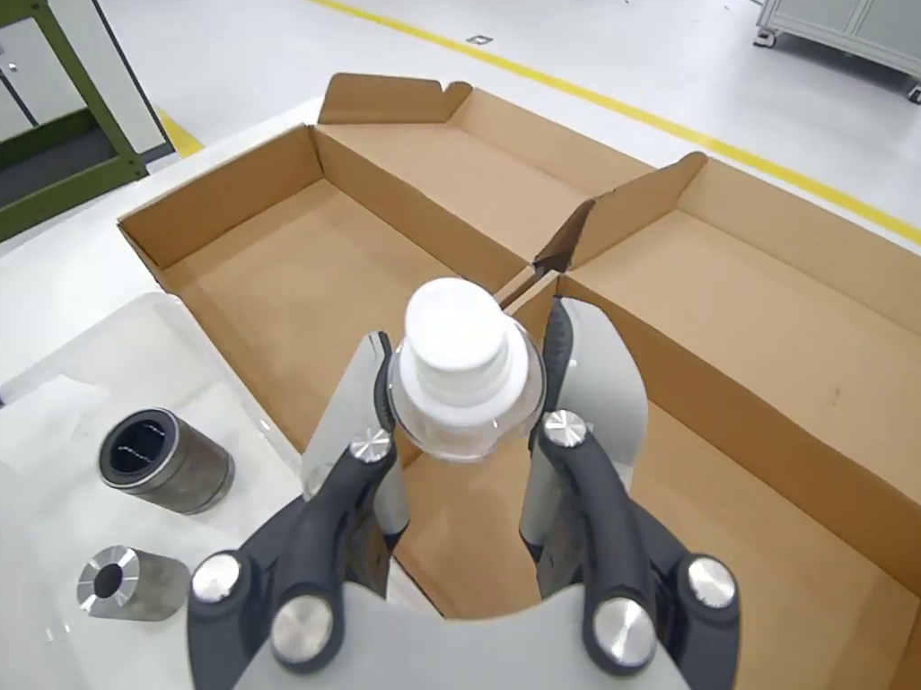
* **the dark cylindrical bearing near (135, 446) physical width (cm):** 5.3
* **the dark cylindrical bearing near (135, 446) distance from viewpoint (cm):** 27.3
